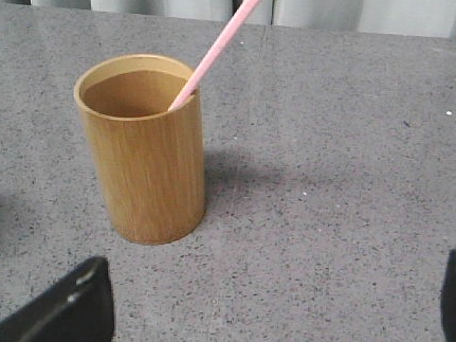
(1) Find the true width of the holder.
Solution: Approximately 7.6 centimeters
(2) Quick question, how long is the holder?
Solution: Approximately 14.7 centimeters
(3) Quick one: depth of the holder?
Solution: Approximately 35.3 centimeters
